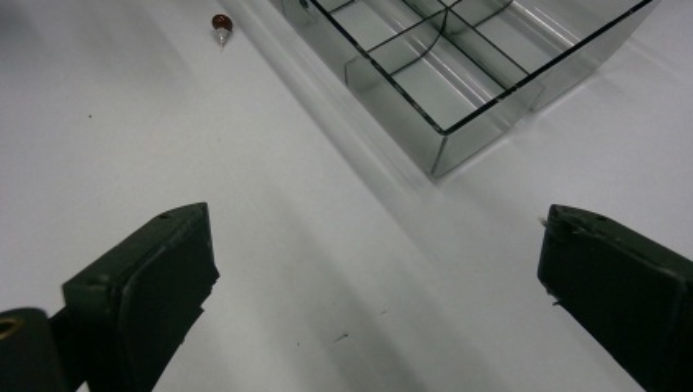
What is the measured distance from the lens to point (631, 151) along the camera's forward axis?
0.539 feet

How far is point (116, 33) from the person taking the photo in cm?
21.4

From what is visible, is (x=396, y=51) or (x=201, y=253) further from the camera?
(x=396, y=51)

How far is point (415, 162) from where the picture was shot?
16.5cm

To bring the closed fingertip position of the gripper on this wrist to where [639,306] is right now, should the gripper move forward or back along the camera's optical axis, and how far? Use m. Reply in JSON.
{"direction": "back", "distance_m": 0.049}

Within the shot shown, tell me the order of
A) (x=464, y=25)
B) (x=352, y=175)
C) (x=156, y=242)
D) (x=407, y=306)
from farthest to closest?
(x=464, y=25)
(x=352, y=175)
(x=407, y=306)
(x=156, y=242)

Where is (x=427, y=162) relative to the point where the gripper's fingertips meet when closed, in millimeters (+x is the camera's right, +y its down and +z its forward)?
(26, -20, 38)

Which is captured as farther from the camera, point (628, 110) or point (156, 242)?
point (628, 110)

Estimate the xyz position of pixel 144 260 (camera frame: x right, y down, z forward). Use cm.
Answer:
(-3.4, 1.1, 6.0)

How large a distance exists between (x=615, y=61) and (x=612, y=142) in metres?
0.052

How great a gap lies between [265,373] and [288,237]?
0.054 meters

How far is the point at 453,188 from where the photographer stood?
0.530ft

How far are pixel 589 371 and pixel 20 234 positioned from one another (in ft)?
0.812

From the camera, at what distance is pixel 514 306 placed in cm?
14.0

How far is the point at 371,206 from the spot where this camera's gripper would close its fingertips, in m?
0.048

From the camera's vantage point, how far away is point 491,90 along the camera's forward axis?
18.1cm

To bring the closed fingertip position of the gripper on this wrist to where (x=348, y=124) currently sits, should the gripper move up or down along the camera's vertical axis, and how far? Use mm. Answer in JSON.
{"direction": "up", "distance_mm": 42}

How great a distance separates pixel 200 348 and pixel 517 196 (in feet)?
0.486

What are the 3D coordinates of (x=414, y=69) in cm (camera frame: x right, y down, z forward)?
(3.7, -6.7, 19.0)

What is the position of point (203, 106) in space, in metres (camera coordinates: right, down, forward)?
(-0.075, -0.047, 0.188)

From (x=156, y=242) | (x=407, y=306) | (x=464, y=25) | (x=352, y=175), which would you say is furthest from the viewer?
(x=464, y=25)

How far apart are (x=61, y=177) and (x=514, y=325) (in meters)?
0.218

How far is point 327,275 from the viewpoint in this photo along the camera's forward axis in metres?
0.149

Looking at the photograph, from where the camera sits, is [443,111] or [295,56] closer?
[443,111]

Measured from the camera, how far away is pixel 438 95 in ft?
0.597

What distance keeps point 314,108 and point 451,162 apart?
0.075 metres

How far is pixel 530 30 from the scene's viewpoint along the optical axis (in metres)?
0.196
